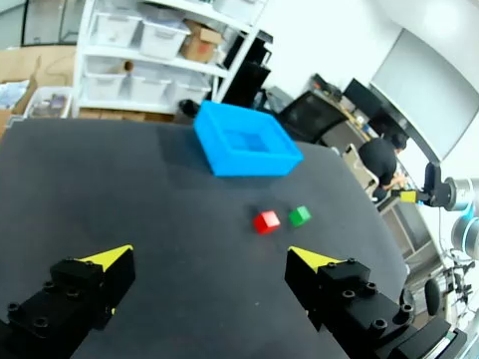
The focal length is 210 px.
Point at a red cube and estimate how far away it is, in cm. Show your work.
Location: (266, 221)
Endpoints: (254, 227), (277, 217)
Span in pixels = sqrt((277 - 254)^2 + (227 - 217)^2) = 25 px
Physical span: about 4.5 cm
Depth = focal length * physical span / span in pixels = 210 * 4.5 / 25 = 37.8 cm
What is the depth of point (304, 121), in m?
1.366
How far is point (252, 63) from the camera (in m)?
1.628
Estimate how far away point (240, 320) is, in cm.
23.7
